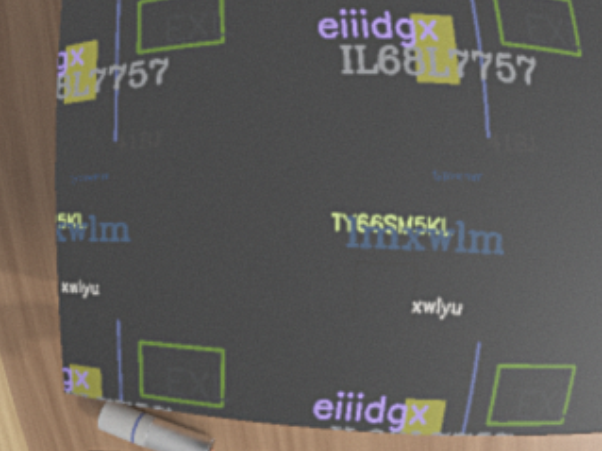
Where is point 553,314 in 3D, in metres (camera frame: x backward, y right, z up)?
(-0.072, 0.046, -0.014)

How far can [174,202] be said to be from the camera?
77mm

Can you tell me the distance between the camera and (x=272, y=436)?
6.83 inches

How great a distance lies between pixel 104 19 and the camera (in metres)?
0.078

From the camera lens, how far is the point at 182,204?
0.077m

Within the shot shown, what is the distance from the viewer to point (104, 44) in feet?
0.255

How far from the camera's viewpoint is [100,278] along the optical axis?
3.10 inches

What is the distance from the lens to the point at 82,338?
79 millimetres

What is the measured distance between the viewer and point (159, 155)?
0.254ft

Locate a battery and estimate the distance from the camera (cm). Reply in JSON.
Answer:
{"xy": [157, 434], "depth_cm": 16.4}

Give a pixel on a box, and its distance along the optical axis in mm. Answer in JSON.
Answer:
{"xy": [404, 138], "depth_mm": 74}
